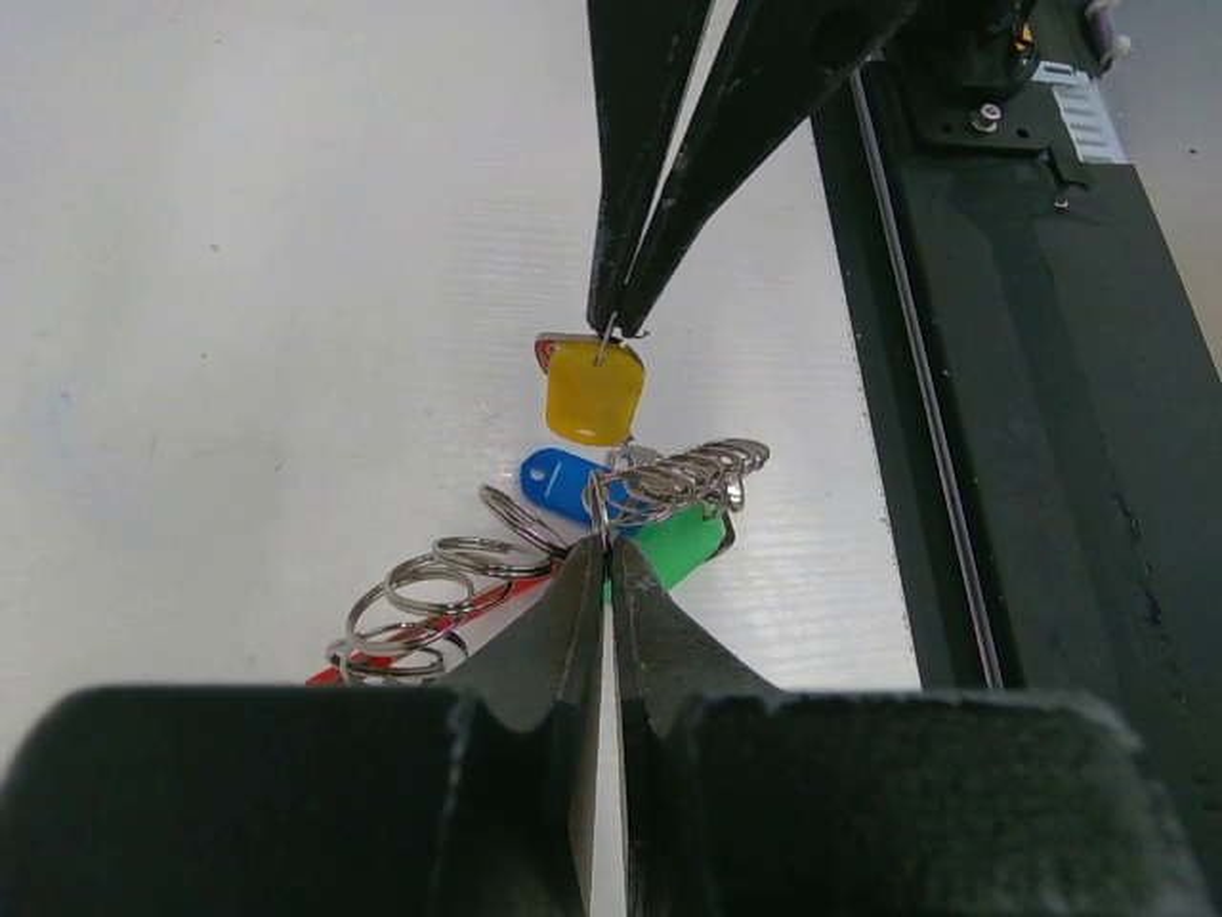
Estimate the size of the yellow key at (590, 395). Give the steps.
Actual size ≈ 2.4 cm
Opposite edges: (579, 443), (603, 344)
Apparent size = √((603 − 579)² + (443 − 344)²) = 102 px
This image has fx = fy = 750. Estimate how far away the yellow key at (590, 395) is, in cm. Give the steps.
Depth = focal length × actual size ÷ apparent size = 750 × 2.4 ÷ 102 = 17.6 cm
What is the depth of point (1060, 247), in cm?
34.4
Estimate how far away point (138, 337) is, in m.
0.272
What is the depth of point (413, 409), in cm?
27.5
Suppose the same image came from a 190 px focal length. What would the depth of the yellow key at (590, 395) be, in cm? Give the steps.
Depth = focal length × actual size ÷ apparent size = 190 × 2.4 ÷ 102 = 4.5 cm
